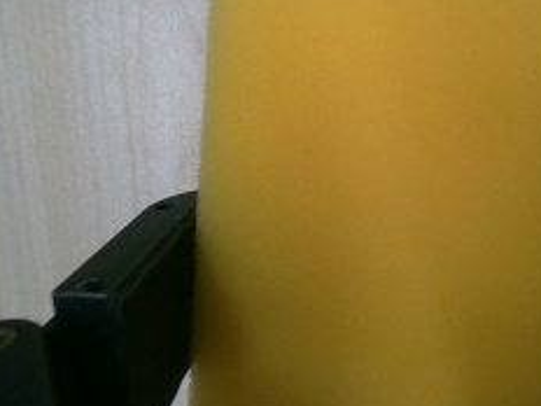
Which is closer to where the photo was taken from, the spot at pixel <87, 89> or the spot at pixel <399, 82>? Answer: The spot at pixel <399, 82>.
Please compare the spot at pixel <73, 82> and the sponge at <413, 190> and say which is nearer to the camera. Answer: The sponge at <413, 190>.
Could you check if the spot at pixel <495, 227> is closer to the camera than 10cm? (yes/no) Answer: Yes.
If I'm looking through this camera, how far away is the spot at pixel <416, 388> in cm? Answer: 6.5cm.
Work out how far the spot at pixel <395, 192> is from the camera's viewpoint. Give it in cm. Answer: 6.6cm.
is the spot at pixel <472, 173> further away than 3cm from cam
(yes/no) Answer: Yes.
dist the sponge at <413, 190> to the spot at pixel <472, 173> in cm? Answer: 0.8cm.
